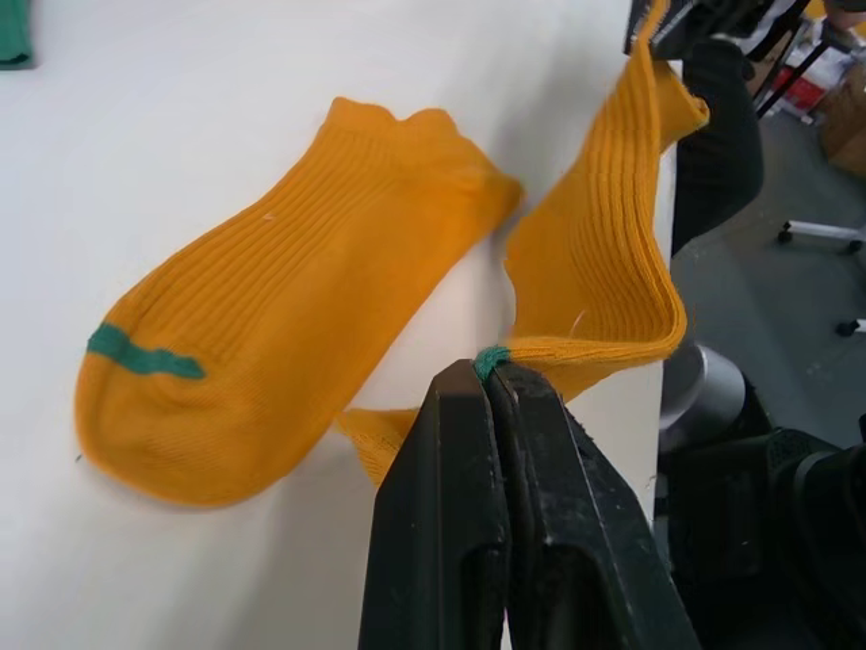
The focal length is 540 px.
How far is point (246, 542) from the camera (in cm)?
13.9
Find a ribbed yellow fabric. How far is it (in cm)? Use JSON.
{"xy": [600, 308], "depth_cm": 14.3}
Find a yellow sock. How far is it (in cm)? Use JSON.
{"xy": [218, 371], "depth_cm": 15.7}
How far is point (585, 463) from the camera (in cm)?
6.6
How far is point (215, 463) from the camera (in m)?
0.14
